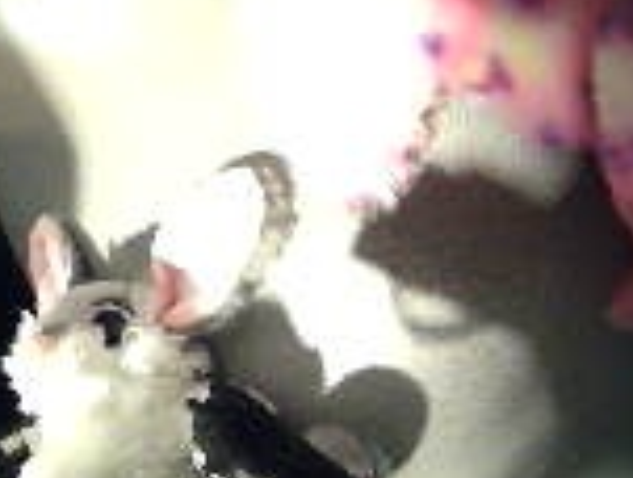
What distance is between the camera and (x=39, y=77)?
0.401ft

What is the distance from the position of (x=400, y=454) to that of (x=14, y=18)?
1.056ft

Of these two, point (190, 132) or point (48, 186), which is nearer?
point (190, 132)

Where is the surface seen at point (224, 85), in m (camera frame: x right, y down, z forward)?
(-0.027, -0.051, 0.095)

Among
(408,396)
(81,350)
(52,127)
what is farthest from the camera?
(52,127)

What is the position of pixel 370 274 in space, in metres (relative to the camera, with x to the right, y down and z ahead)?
(0.016, 0.010, 0.094)

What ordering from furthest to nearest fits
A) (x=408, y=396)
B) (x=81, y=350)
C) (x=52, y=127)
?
(x=52, y=127)
(x=408, y=396)
(x=81, y=350)

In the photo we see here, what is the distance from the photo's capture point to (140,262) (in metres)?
0.123

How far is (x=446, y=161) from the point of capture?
8.2cm

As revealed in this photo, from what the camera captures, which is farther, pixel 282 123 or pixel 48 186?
pixel 48 186

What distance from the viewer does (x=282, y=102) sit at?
0.091 m

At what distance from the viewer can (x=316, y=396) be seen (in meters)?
0.107

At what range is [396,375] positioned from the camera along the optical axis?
0.317 feet

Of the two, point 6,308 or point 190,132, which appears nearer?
point 190,132

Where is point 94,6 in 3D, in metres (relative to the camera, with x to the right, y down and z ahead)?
(-0.091, -0.113, 0.102)

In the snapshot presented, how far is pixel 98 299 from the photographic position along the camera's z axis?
3.72 inches

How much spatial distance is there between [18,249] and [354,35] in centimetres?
25.0

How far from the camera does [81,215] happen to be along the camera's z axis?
0.130 metres

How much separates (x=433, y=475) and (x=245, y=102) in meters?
0.142

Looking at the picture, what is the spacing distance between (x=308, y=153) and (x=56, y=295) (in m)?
0.135

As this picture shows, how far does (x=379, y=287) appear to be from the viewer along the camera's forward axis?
0.308 ft

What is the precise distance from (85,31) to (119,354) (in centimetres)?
14.8

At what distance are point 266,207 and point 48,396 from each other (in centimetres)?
9.3
